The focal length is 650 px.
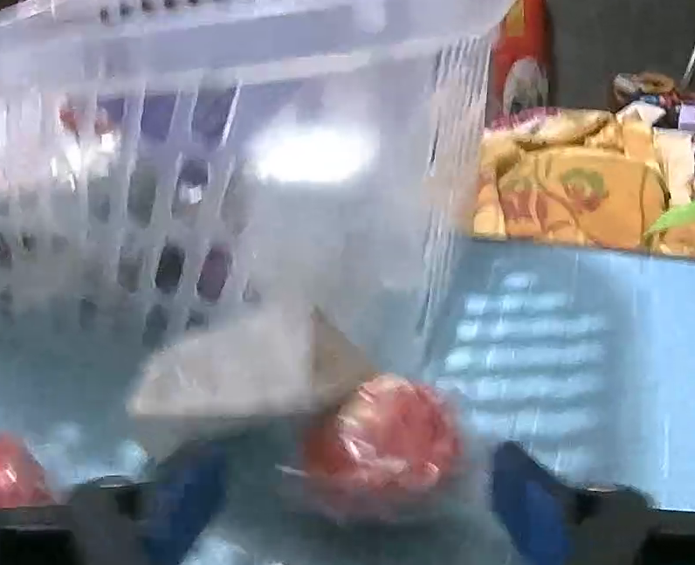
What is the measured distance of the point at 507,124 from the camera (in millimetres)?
1078

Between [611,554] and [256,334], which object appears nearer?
[611,554]

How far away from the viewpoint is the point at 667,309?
0.23 metres

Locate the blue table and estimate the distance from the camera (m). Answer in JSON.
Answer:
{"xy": [672, 380], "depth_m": 0.197}

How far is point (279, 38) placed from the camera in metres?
0.12

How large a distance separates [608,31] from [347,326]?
7.948ft

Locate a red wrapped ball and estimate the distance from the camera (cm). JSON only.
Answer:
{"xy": [380, 445], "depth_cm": 12.7}

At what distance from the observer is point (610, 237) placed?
0.69 m

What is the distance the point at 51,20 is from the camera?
0.34 m

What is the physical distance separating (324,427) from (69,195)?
11.5 centimetres

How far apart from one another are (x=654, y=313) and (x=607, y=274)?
0.101ft

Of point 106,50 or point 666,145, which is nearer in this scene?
point 106,50

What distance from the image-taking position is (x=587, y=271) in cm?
25.6

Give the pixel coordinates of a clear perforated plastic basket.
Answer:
[192,153]

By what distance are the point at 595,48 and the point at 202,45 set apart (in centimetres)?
246.9

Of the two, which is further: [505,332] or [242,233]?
[505,332]

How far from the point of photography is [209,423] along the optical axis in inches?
5.82

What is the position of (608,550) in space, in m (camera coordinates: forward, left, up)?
(0.073, -0.033, -0.034)

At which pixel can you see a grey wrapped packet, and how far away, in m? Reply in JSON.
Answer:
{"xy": [244, 380], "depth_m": 0.147}

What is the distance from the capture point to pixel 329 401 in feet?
0.45

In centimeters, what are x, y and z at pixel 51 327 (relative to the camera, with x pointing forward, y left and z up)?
(24.2, 11.8, -1.7)
